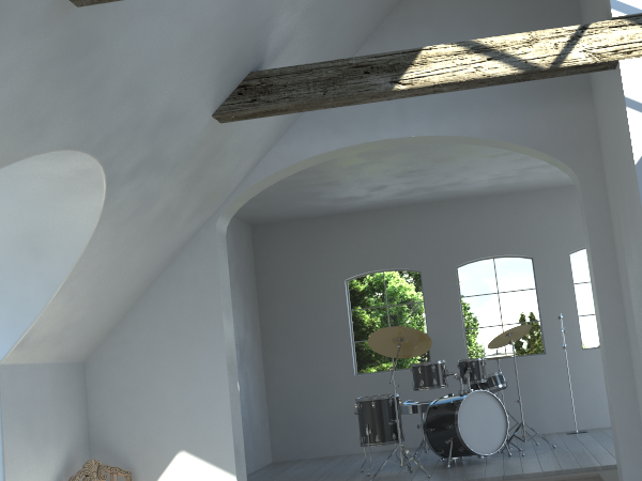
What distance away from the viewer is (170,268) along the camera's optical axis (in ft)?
22.4

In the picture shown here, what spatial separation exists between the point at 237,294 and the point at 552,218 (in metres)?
3.92

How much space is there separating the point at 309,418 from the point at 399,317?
1646 millimetres

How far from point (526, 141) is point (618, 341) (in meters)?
1.50

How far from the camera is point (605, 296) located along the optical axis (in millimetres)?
6264

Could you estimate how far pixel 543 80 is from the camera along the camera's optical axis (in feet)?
21.3

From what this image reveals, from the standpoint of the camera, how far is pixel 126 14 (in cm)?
413

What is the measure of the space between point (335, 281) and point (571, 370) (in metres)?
3.08

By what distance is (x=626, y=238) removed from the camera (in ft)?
18.8

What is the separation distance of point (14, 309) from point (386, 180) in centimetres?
503

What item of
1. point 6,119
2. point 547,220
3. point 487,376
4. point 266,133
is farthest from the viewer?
point 547,220

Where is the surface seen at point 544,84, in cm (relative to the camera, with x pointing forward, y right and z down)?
(650, 155, -109)

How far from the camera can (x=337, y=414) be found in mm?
11666

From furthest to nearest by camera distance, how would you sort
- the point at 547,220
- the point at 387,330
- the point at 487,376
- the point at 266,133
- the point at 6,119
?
the point at 547,220
the point at 487,376
the point at 387,330
the point at 266,133
the point at 6,119

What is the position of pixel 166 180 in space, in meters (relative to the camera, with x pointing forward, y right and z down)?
(5.73, -0.91, -0.36)

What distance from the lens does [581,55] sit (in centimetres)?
522

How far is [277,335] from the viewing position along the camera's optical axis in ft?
39.1

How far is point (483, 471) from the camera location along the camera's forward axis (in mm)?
8398

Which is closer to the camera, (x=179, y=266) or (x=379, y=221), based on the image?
(x=179, y=266)

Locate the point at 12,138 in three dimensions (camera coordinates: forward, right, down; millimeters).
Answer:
(4136, -1305, -435)

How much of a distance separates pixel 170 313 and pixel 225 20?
259 centimetres

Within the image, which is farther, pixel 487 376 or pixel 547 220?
pixel 547 220

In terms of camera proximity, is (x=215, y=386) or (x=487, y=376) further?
(x=487, y=376)
